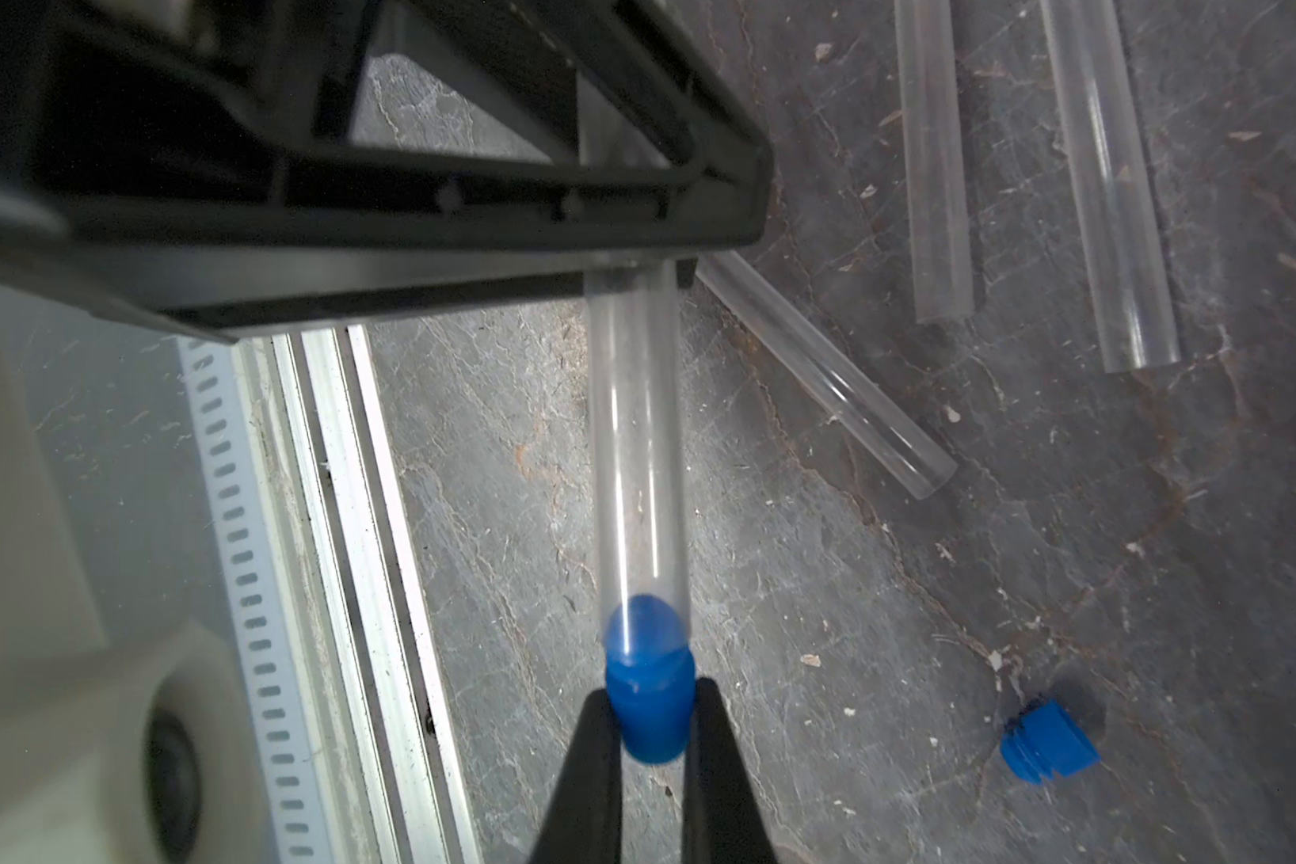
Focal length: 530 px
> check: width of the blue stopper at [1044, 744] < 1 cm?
No.
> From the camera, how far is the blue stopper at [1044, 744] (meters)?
Maybe 0.150 m.
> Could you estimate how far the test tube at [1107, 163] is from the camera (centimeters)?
The camera is 14.8 cm from the test tube at [1107, 163].
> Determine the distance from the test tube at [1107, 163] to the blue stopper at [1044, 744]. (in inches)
Somewhere around 6.0 in.
